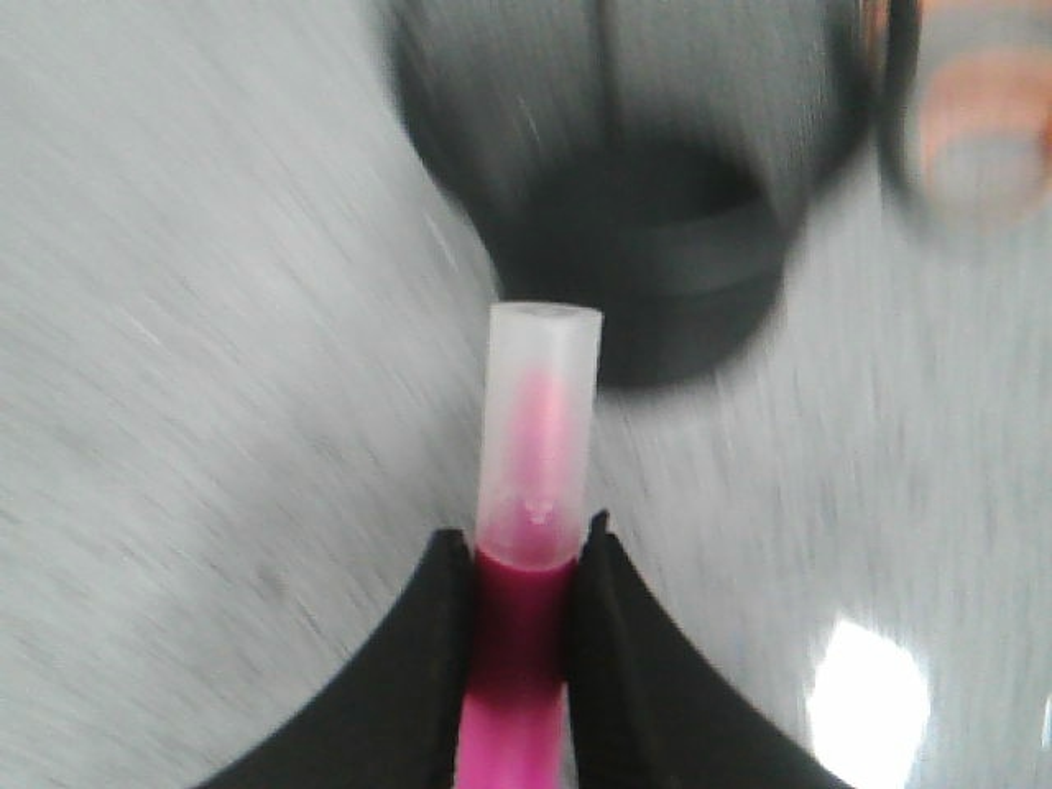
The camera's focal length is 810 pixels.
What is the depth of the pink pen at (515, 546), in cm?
10.3
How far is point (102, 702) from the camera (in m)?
0.214
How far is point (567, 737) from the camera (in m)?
0.121
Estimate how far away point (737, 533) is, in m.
0.207
